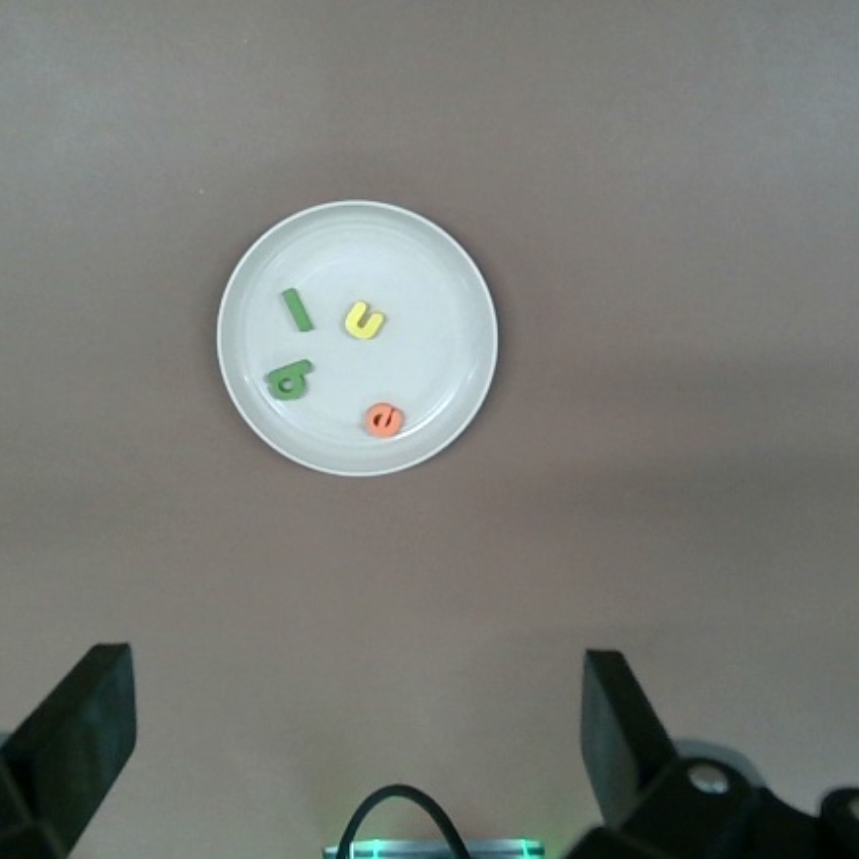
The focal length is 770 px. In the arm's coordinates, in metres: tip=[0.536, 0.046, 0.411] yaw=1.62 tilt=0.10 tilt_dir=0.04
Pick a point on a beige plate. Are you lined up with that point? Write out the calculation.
Beige plate: at (443, 338)
Spot straight below the gripper: (395, 351)
Offset right in the picture ≈ 0.035 m
Offset up in the picture ≈ 0.009 m
Picture right, in the arm's axes = (cos(yaw), sin(yaw)) = (cos(1.62), sin(1.62)) = (-0.049, 0.999)
Picture up, in the arm's axes = (-sin(yaw), cos(yaw)) = (-0.999, -0.049)
Move = offset right × picture right + offset up × picture up = 0.035 × (-0.049, 0.999) + 0.009 × (-0.999, -0.049) = (-0.011, 0.035) m
New position = tip + move = (0.536, 0.046) + (-0.011, 0.035) = (0.525, 0.081) m
Length of the move = √((-0.011)² + 0.035²) = 0.037 m
Lined up (within 0.02 m)? 0.037 ≥ 0.02, so no
